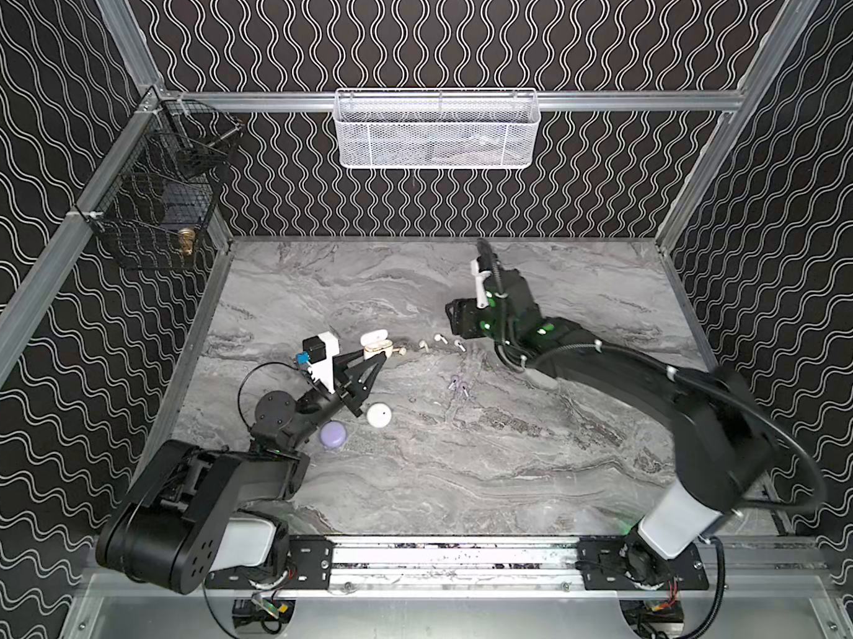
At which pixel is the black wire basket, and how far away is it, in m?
(156, 199), 0.948 m
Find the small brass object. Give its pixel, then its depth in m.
(186, 236), 0.828 m
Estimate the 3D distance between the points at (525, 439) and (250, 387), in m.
0.571
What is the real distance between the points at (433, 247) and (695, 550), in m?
0.826
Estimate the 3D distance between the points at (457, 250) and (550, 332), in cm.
58.5
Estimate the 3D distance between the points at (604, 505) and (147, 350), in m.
0.921
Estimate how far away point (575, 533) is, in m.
0.795
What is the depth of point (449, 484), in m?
0.844
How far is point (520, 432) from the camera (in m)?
0.907
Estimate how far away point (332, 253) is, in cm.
120.2
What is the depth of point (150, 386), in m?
0.947
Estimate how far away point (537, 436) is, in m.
0.903
